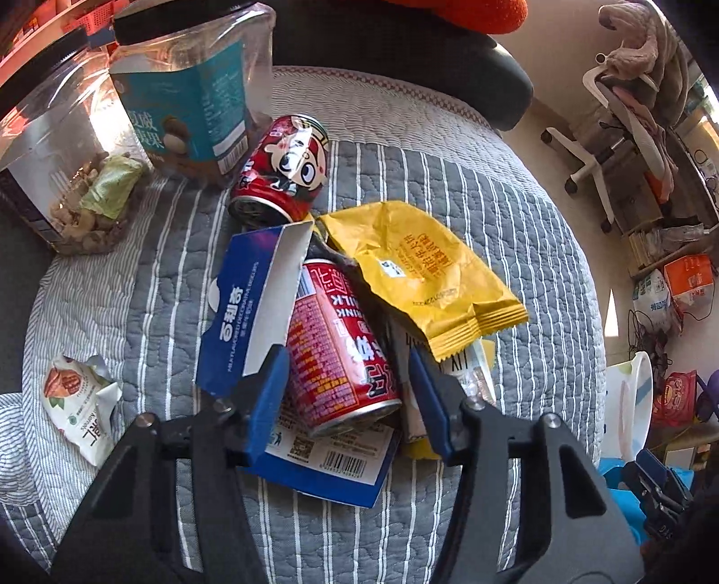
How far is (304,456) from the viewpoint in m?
0.131

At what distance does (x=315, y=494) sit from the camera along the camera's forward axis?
0.402ft

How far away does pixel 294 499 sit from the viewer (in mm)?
138

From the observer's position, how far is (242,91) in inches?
5.41

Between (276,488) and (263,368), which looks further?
(276,488)

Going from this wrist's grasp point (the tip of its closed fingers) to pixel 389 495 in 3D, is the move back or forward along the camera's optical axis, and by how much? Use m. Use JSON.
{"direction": "forward", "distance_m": 0.022}

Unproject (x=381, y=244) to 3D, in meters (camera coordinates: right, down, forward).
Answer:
(0.020, -0.022, 0.160)

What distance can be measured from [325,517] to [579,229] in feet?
3.933

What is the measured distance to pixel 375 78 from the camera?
284 millimetres

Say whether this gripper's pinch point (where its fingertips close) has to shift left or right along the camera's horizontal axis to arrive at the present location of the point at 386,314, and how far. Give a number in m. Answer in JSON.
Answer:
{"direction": "right", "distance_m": 0.021}

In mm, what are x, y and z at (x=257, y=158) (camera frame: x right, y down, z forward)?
(-59, -81, 162)

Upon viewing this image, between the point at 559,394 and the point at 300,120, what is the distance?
0.354 meters

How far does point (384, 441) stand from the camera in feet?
0.472

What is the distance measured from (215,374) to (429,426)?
10.0 centimetres

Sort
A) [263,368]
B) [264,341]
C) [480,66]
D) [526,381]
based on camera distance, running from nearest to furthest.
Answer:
1. [263,368]
2. [264,341]
3. [526,381]
4. [480,66]

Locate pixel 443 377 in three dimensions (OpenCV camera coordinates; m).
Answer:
(0.034, 0.033, 0.089)

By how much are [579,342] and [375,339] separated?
290 mm

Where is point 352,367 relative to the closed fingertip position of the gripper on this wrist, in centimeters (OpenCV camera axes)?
(0.2, 0.1, -1.8)

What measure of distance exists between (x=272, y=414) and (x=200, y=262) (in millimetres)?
132

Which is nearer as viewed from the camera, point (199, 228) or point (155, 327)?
point (155, 327)

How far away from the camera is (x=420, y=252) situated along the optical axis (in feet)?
0.488

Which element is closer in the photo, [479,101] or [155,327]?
[155,327]

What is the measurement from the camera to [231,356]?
11.9 cm

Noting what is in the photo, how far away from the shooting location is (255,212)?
16.2cm

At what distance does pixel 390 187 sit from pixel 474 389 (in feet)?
0.574

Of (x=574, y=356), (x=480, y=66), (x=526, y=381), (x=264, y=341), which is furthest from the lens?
(x=480, y=66)

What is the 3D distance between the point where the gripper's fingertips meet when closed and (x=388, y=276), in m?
0.044
